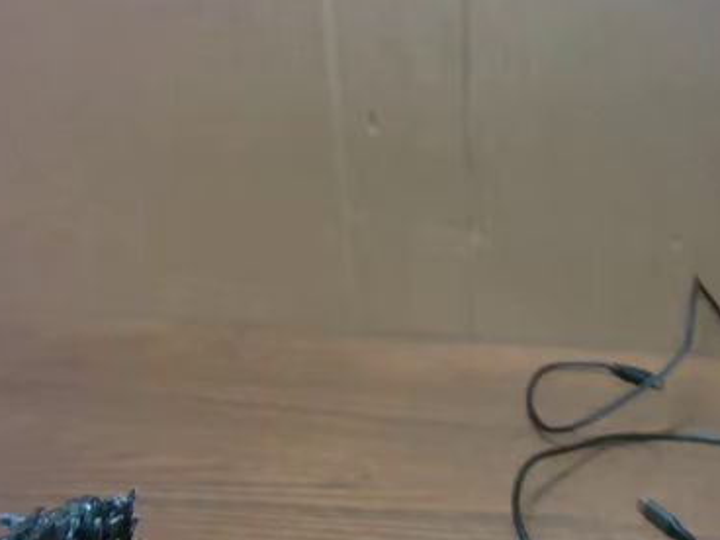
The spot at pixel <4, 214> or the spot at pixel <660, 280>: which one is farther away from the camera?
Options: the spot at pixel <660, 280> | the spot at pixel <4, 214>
the spot at pixel <4, 214>
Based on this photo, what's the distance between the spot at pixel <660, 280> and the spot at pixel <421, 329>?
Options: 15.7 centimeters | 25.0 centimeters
25.0 centimeters
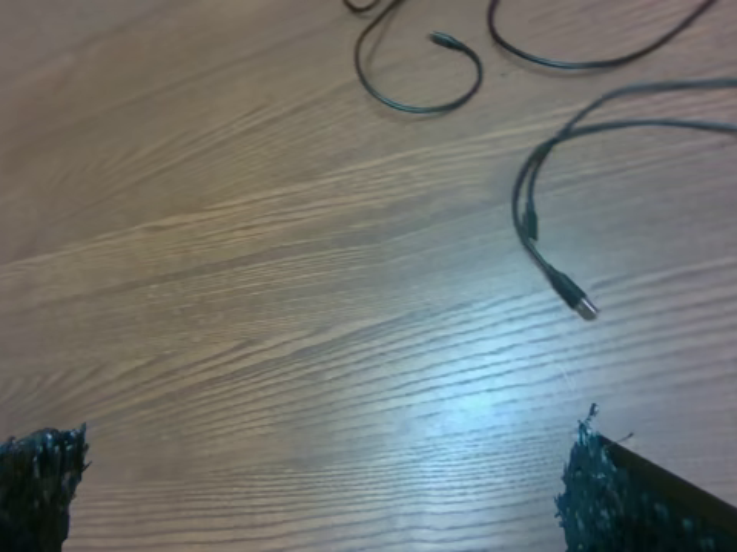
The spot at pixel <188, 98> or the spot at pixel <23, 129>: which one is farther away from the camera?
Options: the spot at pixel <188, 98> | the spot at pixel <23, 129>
the spot at pixel <23, 129>
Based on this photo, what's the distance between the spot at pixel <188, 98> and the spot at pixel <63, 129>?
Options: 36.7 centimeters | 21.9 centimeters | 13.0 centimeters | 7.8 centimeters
21.9 centimeters
